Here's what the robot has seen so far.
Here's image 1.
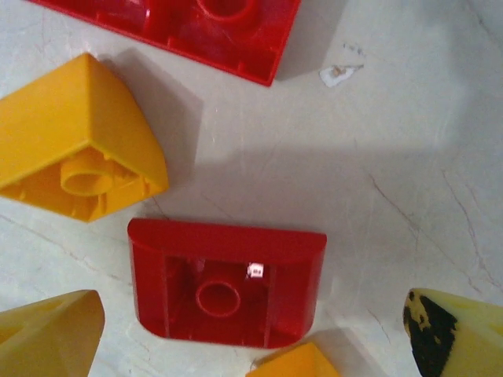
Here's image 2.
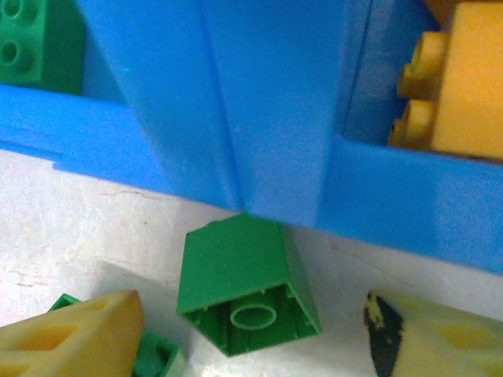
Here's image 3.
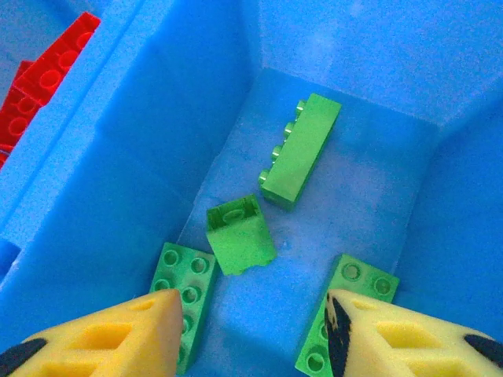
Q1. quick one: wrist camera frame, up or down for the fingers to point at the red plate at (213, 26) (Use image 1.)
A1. up

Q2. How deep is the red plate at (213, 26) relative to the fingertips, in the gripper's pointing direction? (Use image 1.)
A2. 0.014 m

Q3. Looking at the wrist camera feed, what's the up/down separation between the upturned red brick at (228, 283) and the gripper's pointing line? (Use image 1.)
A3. up 0.009 m

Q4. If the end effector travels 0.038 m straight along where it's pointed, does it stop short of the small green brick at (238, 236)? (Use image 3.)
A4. yes

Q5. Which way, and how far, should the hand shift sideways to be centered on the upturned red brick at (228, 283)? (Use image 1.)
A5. left 0.007 m

